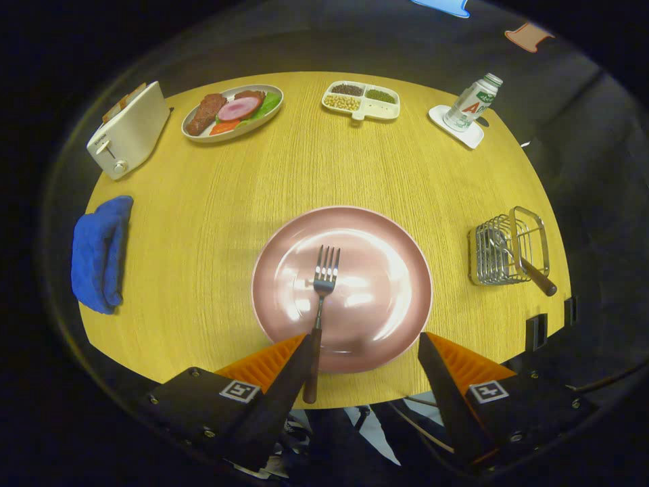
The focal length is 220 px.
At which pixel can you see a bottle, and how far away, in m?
(472, 103), 0.284 m

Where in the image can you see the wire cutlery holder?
(506, 247)

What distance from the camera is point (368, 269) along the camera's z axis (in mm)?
254

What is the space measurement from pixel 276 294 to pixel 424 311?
0.553ft

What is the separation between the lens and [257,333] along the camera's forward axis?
22.7 centimetres

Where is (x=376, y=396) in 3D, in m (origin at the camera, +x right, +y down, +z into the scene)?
(0.052, 0.213, 0.202)

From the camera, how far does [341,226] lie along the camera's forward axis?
0.263m

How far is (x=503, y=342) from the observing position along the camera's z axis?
22.9 centimetres

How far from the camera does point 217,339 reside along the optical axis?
0.220 m

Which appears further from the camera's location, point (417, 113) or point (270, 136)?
point (417, 113)

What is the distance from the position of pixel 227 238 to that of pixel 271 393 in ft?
0.746

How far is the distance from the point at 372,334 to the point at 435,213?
21.6cm

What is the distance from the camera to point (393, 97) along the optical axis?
0.384m

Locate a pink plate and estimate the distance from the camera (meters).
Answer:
(378,233), 0.262 meters

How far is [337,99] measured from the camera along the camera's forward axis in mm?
351

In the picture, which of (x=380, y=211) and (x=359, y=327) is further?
(x=380, y=211)

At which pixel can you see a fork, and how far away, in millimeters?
[323,281], 244 millimeters

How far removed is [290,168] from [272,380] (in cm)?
29.7

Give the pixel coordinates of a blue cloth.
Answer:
[100, 251]

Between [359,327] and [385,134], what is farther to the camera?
[385,134]

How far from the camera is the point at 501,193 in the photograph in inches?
12.97

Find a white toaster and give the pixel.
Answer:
[128,129]

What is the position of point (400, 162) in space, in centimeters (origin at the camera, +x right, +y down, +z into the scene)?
(11.8, -15.4, 32.6)
